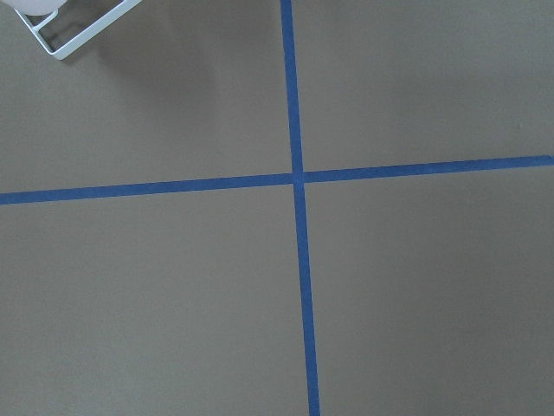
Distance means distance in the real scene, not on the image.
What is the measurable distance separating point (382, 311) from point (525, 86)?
24.3 cm

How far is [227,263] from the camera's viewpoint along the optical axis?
367mm

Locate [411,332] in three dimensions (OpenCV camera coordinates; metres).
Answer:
(0.124, 0.112, 0.372)

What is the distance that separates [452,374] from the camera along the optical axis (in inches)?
14.71

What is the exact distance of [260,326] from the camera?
369mm

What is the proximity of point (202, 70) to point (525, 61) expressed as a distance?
29.4 centimetres

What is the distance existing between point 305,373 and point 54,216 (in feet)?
0.886

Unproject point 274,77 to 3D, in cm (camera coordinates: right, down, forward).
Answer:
(-0.2, -11.9, 36.2)

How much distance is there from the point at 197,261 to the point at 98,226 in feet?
0.311

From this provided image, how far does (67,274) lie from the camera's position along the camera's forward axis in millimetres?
365

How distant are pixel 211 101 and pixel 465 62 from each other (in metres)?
0.232

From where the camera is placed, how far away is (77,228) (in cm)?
36.4

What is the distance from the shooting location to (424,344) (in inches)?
14.65

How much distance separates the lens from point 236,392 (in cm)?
37.1

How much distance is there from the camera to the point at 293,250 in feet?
1.205

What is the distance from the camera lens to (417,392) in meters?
0.374

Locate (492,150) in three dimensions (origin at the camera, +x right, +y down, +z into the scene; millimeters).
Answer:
(196, -55, 367)

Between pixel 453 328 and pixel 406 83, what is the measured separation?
0.751 ft
